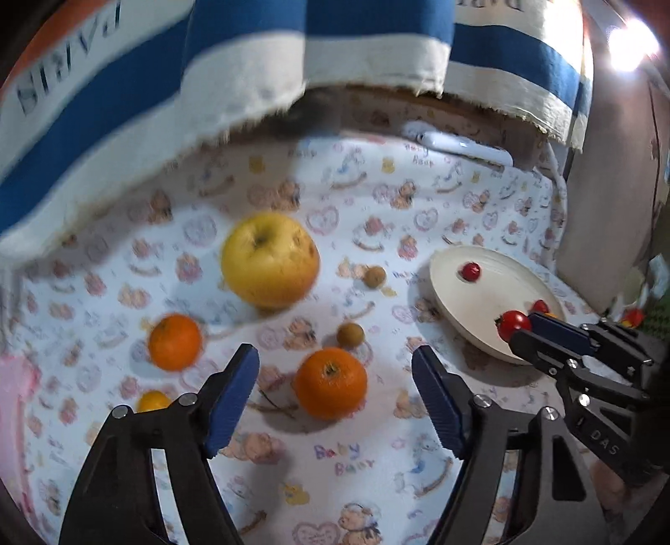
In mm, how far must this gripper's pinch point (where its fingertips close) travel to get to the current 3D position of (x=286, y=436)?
83

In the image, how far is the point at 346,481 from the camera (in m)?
0.129

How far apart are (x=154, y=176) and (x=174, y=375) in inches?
7.14

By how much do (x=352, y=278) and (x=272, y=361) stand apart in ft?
0.439

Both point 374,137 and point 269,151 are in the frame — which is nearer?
point 269,151

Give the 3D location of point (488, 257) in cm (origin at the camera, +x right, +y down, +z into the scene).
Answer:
(22.1, -3.3, 31.8)

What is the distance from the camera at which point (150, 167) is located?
0.139m

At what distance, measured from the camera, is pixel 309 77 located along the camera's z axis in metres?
0.151

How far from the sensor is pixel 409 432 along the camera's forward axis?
0.158 metres

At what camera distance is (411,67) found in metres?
0.135

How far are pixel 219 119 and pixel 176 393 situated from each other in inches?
7.69

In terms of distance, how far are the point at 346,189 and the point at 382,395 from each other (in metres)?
0.199

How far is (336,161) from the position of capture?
9.10 inches

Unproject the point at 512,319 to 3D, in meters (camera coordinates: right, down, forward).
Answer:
(0.118, 0.026, 0.139)

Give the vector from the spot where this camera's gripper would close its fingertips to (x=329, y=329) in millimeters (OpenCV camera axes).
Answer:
(-4, 10, 102)

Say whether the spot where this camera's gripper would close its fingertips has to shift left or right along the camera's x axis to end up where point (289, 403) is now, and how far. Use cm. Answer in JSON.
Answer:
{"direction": "left", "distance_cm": 3.3}

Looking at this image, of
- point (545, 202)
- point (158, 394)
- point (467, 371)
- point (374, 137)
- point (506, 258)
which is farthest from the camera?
point (545, 202)

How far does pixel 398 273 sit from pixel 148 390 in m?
0.292

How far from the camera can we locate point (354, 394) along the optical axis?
0.151m

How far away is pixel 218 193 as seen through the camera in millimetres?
219

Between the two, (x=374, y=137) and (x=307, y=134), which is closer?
(x=307, y=134)

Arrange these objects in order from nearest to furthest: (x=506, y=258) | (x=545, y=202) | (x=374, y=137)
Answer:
1. (x=374, y=137)
2. (x=506, y=258)
3. (x=545, y=202)

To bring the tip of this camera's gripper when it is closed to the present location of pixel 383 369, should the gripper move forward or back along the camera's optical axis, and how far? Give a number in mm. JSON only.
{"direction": "forward", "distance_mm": 70}

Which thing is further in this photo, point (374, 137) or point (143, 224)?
point (374, 137)

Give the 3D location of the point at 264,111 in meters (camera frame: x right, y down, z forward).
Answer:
(-0.037, -0.090, 0.113)

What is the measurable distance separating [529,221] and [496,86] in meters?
0.269

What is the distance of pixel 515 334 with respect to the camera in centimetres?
12.9
